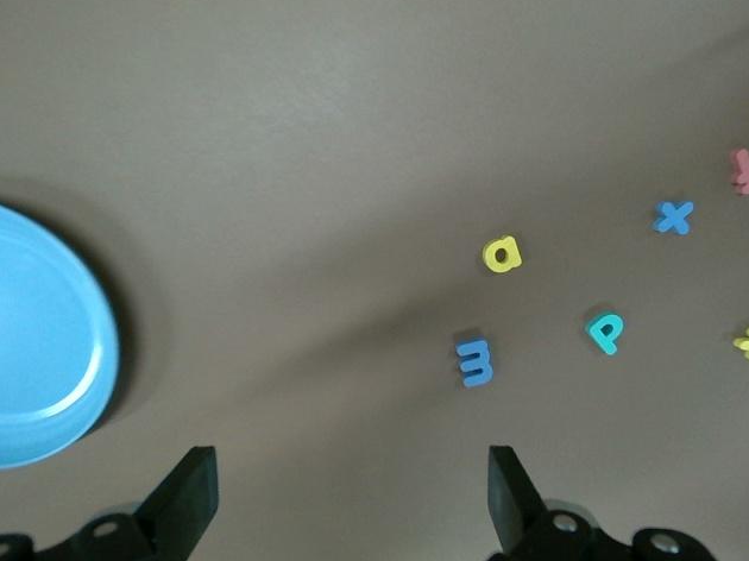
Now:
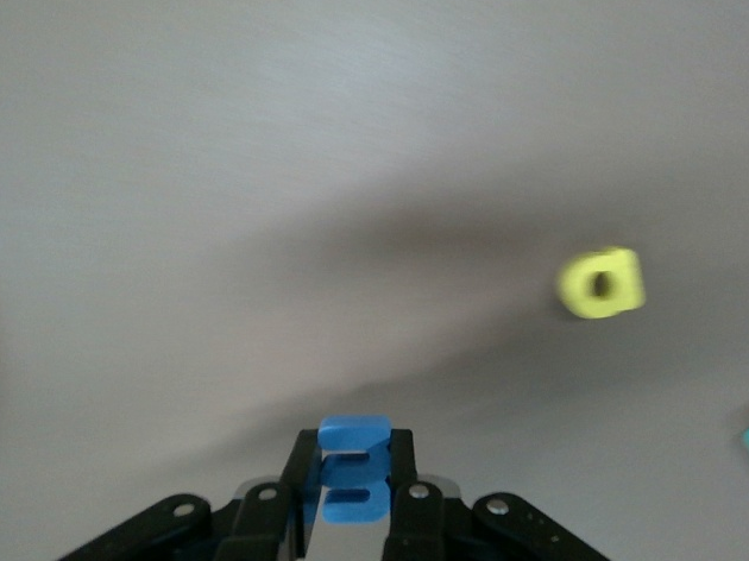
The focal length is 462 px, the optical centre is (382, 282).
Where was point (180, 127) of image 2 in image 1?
[281, 191]
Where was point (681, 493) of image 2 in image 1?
[556, 363]
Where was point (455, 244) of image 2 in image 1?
[427, 240]
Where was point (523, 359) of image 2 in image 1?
[467, 298]
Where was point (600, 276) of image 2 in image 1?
[500, 250]
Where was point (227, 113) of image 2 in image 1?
[307, 182]
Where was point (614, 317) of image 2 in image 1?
[509, 271]
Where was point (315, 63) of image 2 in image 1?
[351, 156]
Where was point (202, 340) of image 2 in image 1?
[295, 303]
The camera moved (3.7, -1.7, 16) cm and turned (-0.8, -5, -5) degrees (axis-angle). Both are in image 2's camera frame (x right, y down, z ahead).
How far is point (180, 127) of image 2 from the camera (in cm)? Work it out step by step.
Match in image 1: (281, 191)
Lens distortion: small
Without the rotation = (281, 191) rotated by (0.8, 5, 5) degrees = (331, 179)
Shift in x = 331 - 180 = 151 px
Pixels from centre = 331 - 382 = -51 px
Depth = (focal length * move right - pixels from centre * move ahead) / shift = (462 * 3.7 - (-51) * 16) / 151 = (1709.4 - (-816)) / 151 = 2525.4 / 151 = 16.7 cm
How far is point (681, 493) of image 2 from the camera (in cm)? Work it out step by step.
Match in image 1: (556, 363)
Lens distortion: small
Without the rotation = (556, 363) rotated by (0.8, 5, 5) degrees = (595, 376)
Shift in y = 376 - 493 = -117 px
Pixels from centre = 376 - 282 = 94 px
Depth = (focal length * move down - pixels from centre * move ahead) / shift = (462 * (-1.7) - 94 * 16) / (-117) = (-785.4 - 1504) / (-117) = -2289.4 / (-117) = 19.6 cm
